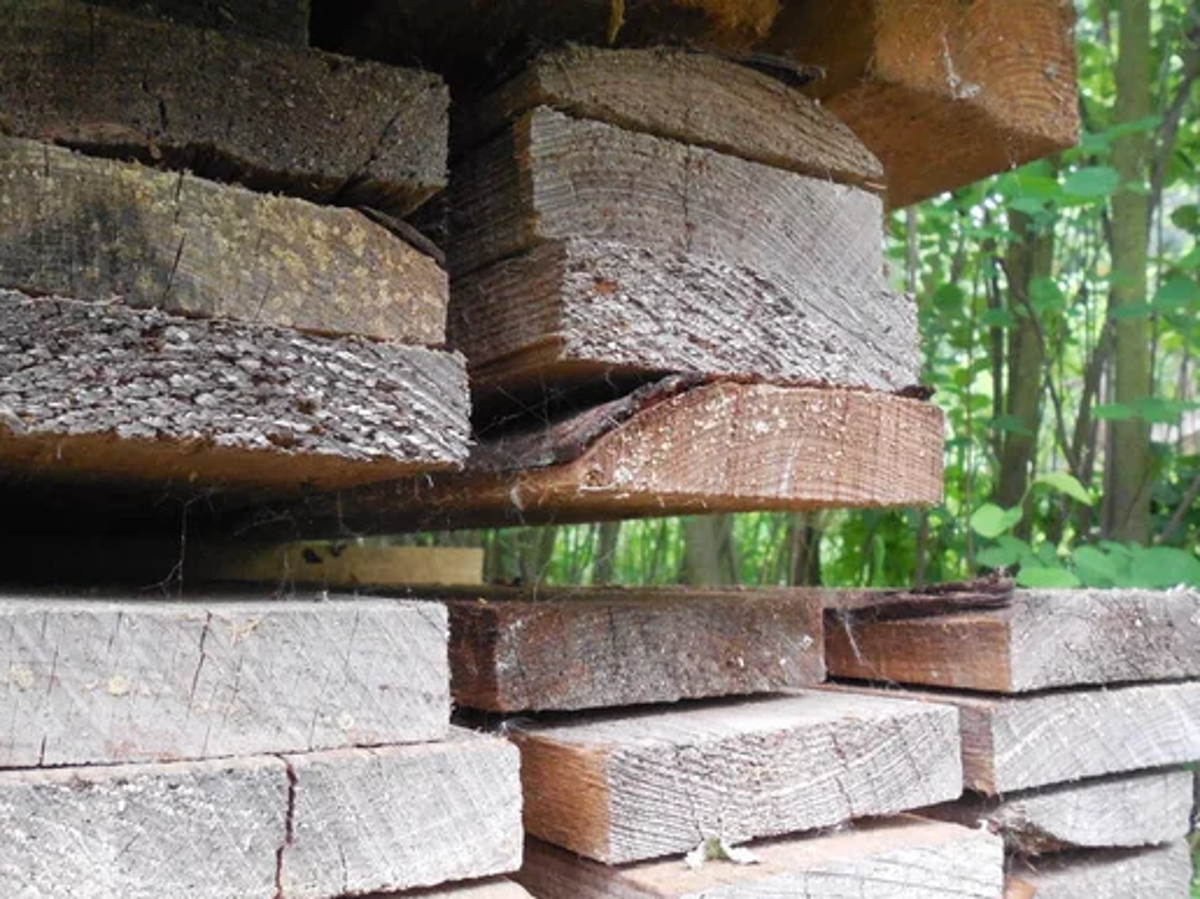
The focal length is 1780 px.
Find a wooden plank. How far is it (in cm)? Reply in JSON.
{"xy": [667, 464], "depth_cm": 52.1}
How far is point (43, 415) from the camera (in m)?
0.439
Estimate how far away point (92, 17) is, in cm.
46.3
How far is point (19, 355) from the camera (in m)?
0.437
